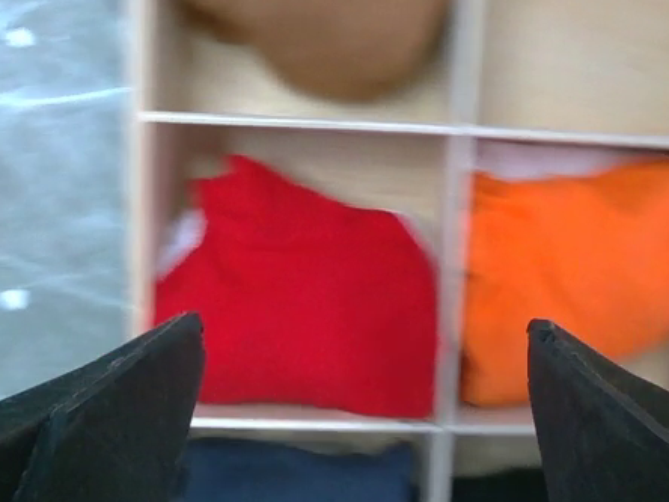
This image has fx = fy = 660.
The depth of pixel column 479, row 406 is 0.240 m.
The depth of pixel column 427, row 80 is 0.263 m.
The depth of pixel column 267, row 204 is 0.243 m.
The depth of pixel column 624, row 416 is 0.086 m.
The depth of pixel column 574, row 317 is 0.230 m.
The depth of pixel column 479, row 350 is 0.232 m.
